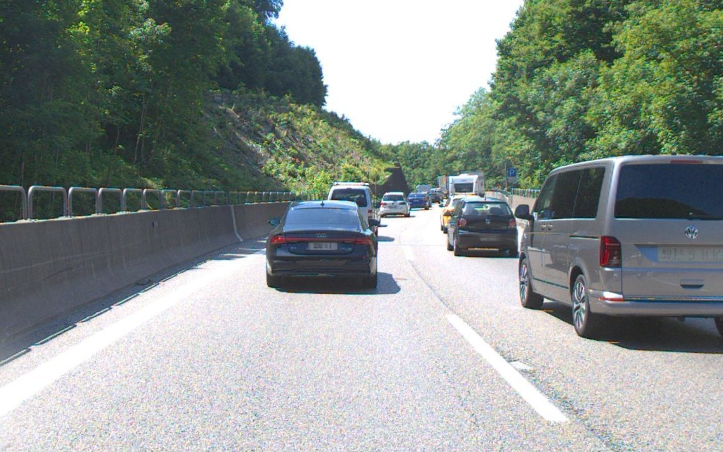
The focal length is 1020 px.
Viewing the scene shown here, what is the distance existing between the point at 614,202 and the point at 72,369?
5.61 m

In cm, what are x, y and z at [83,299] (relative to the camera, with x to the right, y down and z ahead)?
(-366, 93, 1331)

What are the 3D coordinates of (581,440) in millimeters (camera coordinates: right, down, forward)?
(1358, 1266, 6534)

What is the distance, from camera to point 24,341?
1022 centimetres

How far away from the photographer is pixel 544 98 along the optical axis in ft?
230

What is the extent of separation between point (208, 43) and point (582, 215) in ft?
223

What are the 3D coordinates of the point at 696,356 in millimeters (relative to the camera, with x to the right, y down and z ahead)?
(3067, 1138, 9727)

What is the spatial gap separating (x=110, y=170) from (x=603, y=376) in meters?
62.9

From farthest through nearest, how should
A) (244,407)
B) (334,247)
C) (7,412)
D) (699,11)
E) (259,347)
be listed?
(699,11)
(334,247)
(259,347)
(244,407)
(7,412)

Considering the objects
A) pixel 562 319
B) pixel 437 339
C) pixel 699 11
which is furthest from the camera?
pixel 699 11

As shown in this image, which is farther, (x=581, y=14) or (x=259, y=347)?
(x=581, y=14)

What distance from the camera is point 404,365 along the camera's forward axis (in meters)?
9.23

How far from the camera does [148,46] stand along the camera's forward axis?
65460mm

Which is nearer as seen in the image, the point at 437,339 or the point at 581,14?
the point at 437,339

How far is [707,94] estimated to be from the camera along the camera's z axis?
42307 mm

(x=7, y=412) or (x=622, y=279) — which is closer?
(x=7, y=412)

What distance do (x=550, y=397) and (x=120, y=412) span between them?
3217 millimetres

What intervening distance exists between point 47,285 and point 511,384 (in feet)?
20.8

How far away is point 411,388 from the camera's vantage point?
26.9 ft

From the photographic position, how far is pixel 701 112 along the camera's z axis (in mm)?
41193

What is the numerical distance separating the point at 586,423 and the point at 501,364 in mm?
2316

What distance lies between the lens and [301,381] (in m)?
8.36

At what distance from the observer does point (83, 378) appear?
327 inches
